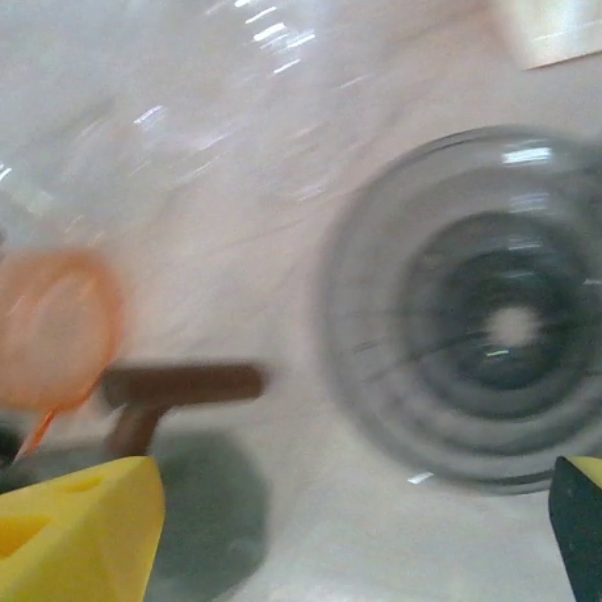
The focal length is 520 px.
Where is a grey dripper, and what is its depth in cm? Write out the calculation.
Pixel: (506, 327)
Edges: (499, 126), (510, 491)
Apparent size = √((510 - 499)² + (491 - 126)²) = 365 px
Actual size ≈ 16.2 cm
Distance = focal length × actual size / apparent size = 520 × 16.2 / 365 = 23.1 cm
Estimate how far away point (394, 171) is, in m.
0.26
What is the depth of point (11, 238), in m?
0.38
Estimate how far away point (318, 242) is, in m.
0.27
